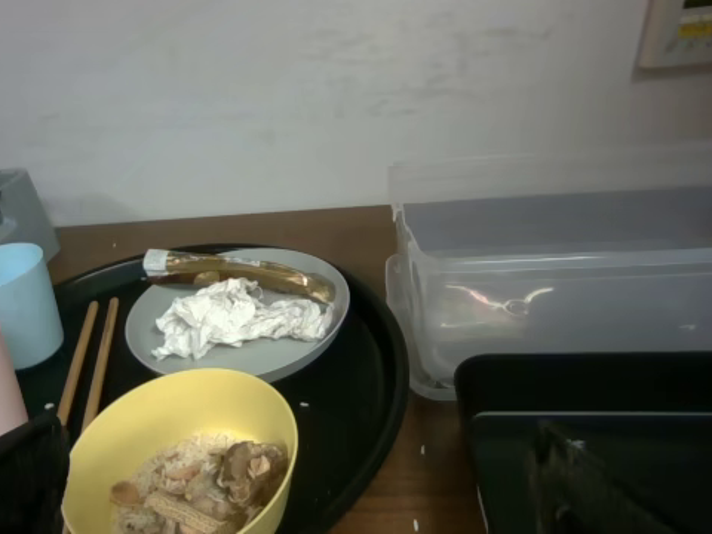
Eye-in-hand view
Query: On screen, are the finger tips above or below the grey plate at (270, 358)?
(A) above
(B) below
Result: (B) below
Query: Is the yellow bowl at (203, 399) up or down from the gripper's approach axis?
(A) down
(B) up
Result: (A) down
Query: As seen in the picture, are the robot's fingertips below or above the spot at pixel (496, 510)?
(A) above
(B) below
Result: (A) above
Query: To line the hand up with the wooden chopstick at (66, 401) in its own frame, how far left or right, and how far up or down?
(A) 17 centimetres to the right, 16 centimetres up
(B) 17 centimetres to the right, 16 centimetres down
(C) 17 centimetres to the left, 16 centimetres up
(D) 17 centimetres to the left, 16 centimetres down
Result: (D) 17 centimetres to the left, 16 centimetres down
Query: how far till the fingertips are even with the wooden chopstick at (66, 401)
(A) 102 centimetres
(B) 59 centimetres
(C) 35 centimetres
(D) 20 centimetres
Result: (D) 20 centimetres
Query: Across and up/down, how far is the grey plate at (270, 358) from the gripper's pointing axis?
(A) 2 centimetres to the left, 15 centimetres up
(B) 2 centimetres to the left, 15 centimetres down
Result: (B) 2 centimetres to the left, 15 centimetres down
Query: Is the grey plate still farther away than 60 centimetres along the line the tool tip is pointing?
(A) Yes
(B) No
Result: (B) No
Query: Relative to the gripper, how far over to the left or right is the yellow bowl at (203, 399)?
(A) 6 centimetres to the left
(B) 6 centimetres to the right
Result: (A) 6 centimetres to the left
